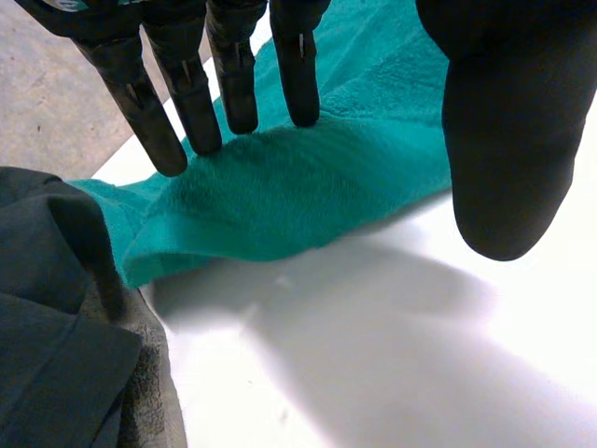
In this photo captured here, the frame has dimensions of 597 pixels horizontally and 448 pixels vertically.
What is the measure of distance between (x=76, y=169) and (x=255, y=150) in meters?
0.549

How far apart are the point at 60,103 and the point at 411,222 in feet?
1.971

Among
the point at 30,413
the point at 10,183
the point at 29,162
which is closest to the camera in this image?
the point at 30,413

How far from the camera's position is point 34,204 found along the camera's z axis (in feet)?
0.595

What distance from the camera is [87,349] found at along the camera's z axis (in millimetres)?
166

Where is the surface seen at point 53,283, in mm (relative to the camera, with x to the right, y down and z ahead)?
(-117, 27, 173)

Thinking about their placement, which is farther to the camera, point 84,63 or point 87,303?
point 84,63

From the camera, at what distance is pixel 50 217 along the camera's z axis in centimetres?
18.0

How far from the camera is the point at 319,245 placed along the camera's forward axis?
0.665ft

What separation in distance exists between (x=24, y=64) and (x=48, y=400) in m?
0.569

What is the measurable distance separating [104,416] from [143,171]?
1.281 feet

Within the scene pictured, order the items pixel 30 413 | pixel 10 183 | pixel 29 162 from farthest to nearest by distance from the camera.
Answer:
pixel 29 162
pixel 10 183
pixel 30 413

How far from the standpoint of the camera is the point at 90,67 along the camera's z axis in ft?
1.885

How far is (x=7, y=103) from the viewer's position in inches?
20.63

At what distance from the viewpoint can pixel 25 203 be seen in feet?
0.598

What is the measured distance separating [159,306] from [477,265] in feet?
0.628

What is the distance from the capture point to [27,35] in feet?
1.705

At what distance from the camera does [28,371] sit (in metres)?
0.145

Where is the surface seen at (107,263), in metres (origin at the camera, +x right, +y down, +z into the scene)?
(-0.129, 0.025, 0.245)

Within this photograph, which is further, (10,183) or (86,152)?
(86,152)

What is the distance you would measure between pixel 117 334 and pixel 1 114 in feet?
1.725

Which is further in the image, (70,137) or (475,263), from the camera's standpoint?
(70,137)

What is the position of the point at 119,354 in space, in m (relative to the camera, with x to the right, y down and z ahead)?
(-0.089, 0.063, 0.180)
